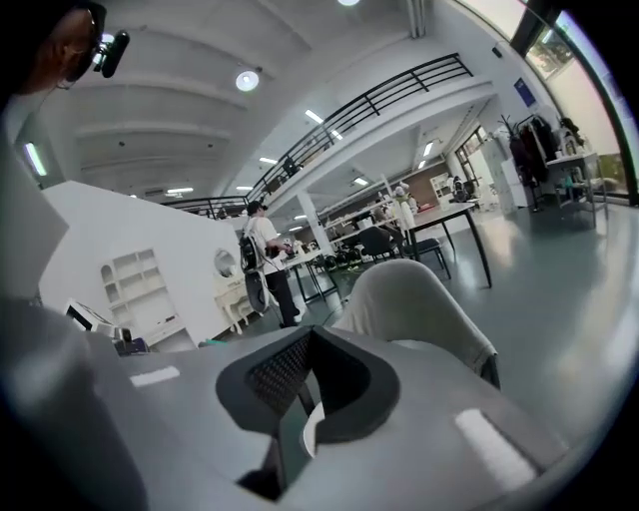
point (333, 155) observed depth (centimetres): 321
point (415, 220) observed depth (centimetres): 135
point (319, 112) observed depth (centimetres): 437
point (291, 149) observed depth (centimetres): 392
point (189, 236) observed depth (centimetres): 232
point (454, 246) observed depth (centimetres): 192
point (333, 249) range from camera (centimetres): 445
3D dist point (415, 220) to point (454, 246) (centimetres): 136
